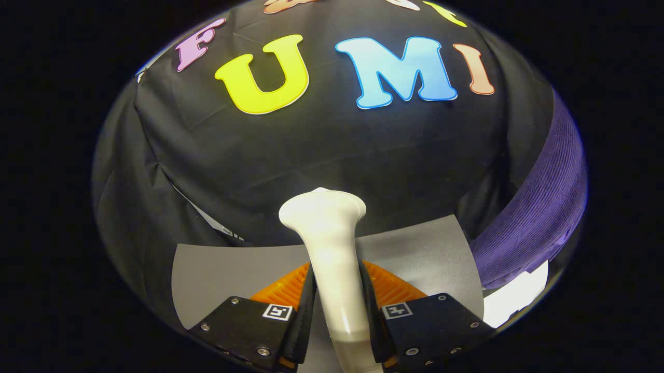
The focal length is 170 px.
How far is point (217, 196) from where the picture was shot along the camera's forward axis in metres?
0.617

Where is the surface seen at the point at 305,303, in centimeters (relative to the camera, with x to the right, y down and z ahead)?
(-1.9, 7.7, 8.1)

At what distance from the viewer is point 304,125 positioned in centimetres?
47.1

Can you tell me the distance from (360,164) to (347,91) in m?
0.286

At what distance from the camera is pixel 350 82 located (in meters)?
0.381

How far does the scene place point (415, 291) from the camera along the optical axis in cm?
8.4

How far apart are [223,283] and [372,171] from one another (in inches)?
22.62

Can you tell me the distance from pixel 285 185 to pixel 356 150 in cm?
30.1

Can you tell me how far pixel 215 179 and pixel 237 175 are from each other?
113mm

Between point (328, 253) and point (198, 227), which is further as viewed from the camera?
point (198, 227)

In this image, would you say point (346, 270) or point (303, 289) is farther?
point (346, 270)

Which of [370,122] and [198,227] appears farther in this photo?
[198,227]

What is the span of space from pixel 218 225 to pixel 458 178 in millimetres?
1232

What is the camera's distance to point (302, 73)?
348mm

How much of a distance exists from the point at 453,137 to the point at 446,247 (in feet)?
1.819

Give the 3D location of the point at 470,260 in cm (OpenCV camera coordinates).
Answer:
(15.1, 8.8, 13.2)

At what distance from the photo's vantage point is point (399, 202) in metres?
0.720

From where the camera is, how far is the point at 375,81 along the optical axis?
1.235 ft

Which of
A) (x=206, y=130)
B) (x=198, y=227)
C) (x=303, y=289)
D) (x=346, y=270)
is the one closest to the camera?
(x=303, y=289)

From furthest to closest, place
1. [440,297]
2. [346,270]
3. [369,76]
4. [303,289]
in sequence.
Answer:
[369,76]
[346,270]
[303,289]
[440,297]

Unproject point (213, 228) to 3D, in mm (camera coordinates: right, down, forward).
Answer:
(-667, 221, 728)

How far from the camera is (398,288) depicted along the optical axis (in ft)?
0.299

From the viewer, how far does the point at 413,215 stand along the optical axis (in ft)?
2.572
